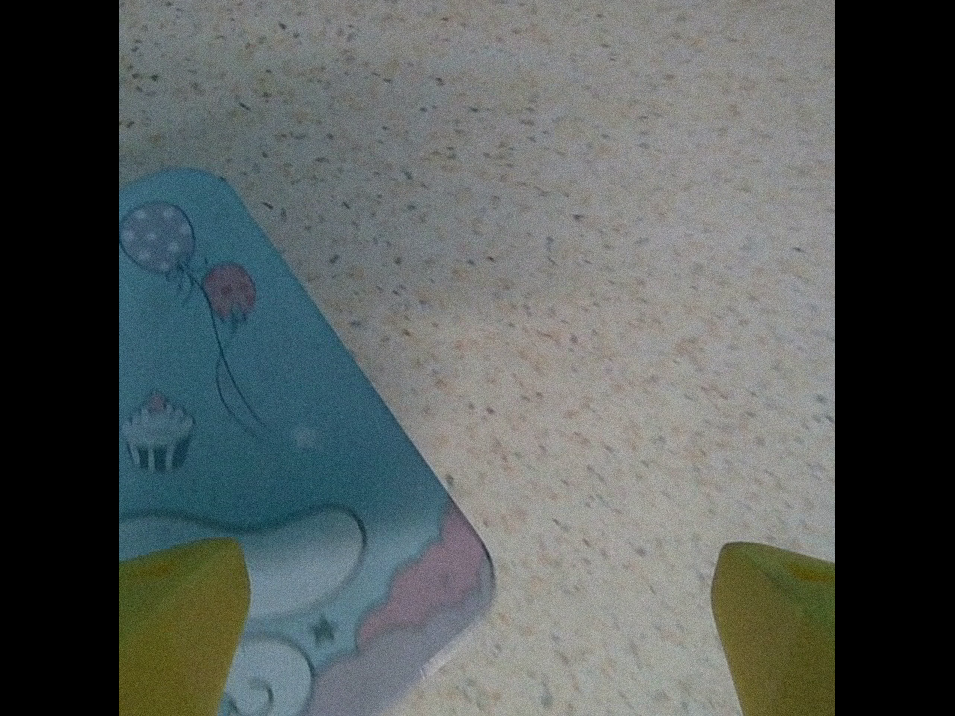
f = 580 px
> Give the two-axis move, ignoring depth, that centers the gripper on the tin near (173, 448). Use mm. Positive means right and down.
-65, 0
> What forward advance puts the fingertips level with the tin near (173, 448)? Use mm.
32
